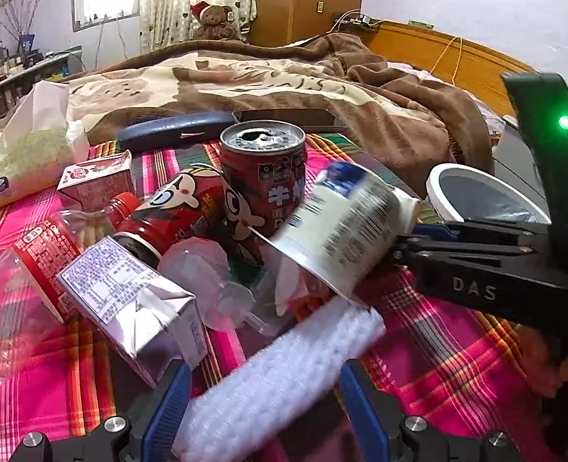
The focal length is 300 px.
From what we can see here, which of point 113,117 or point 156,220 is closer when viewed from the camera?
point 156,220

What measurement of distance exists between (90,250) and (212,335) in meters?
0.082

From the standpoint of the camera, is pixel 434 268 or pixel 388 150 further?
pixel 388 150

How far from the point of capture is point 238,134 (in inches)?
6.76

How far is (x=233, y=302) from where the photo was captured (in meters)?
0.149

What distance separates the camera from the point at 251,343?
155 mm

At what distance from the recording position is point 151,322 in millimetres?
103

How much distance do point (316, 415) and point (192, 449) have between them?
6.5 cm

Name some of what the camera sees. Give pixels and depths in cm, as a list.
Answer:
- white foam sleeve (281, 384): 10.6 cm

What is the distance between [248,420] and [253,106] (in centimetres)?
59.4

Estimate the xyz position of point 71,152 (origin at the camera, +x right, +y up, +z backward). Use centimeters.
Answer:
(-22.9, 9.9, -26.5)

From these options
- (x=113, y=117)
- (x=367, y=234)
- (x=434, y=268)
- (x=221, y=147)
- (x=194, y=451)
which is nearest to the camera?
(x=194, y=451)

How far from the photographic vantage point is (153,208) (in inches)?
6.33

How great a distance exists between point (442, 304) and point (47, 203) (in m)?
0.378

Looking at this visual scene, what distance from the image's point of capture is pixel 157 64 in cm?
123.4

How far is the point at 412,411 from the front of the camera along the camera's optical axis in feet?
0.414

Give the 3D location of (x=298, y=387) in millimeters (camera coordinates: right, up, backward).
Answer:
(6, -60, -106)

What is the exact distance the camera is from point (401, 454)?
0.058 meters
